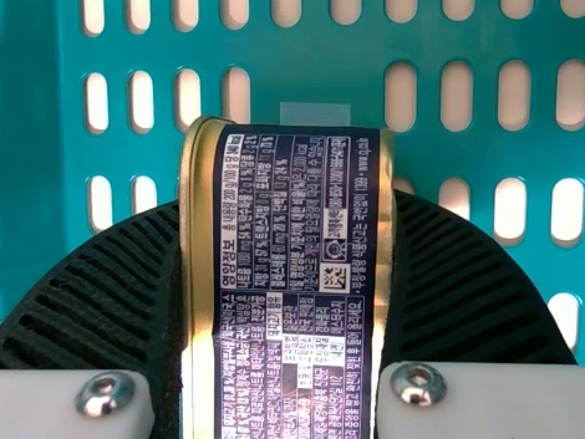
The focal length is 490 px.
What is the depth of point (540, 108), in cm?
15.6
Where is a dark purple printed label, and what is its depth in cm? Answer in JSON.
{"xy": [300, 322], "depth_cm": 11.2}
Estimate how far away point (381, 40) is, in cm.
16.0
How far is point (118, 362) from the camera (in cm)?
7.9
